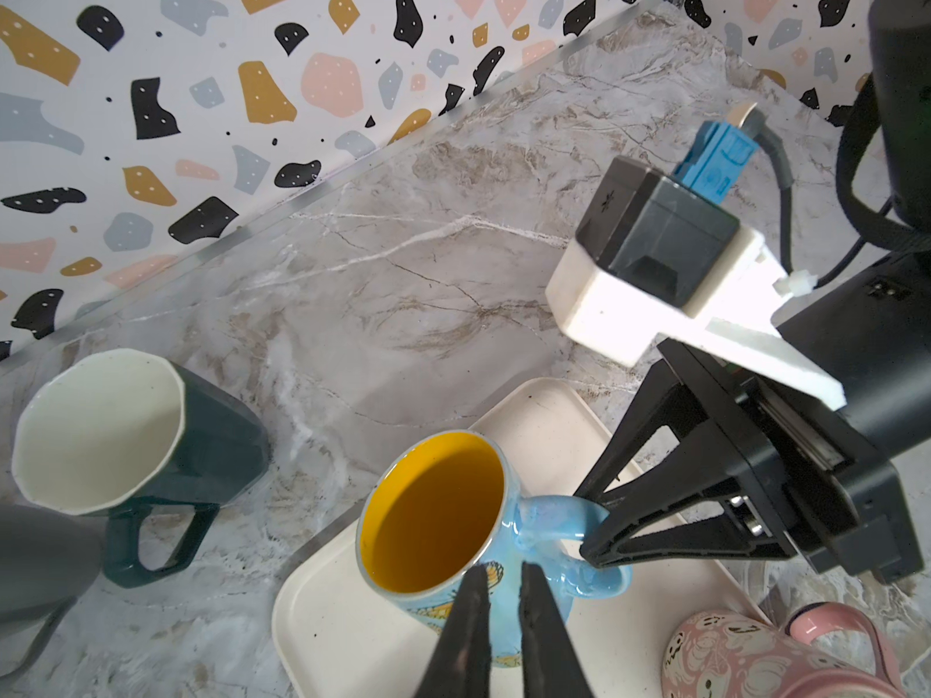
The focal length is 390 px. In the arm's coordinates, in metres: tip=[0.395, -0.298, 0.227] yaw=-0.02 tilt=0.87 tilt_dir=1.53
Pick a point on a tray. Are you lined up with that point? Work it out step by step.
Tray: pixel (353, 648)
Where the gripper would land if lowered vertically: (500, 575)
Error right in the picture ≈ -0.099 m
Error up in the picture ≈ -0.048 m
Picture right, in the arm's axes = (cos(yaw), sin(yaw)) = (cos(-0.02), sin(-0.02)) = (1.000, -0.020)
Picture up, in the arm's axes = (-sin(yaw), cos(yaw)) = (0.020, 1.000)
Move = error right * picture right + error up * picture up = -0.099 * (1.000, -0.020) + (-0.048) * (0.020, 1.000) = (-0.100, -0.046) m
Goal = tip + move = (0.395, -0.298) + (-0.100, -0.046) = (0.295, -0.344) m
Length of the move = sqrt((-0.100)^2 + (-0.046)^2) = 0.110 m
Lined up (within 0.02 m)? 0.110 >= 0.02, so no
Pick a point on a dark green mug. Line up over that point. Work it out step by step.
Dark green mug: pixel (132, 437)
Where the gripper would land if lowered vertically: (500, 575)
Error right in the picture ≈ -0.241 m
Error up in the picture ≈ 0.074 m
Picture right, in the arm's axes = (cos(yaw), sin(yaw)) = (cos(-0.02), sin(-0.02)) = (1.000, -0.020)
Picture up, in the arm's axes = (-sin(yaw), cos(yaw)) = (0.020, 1.000)
Move = error right * picture right + error up * picture up = -0.241 * (1.000, -0.020) + 0.074 * (0.020, 1.000) = (-0.240, 0.079) m
Goal = tip + move = (0.395, -0.298) + (-0.240, 0.079) = (0.155, -0.219) m
Length of the move = sqrt((-0.240)^2 + 0.079^2) = 0.253 m
Lined up before the move (within 0.02 m)? 0.253 >= 0.02, so no
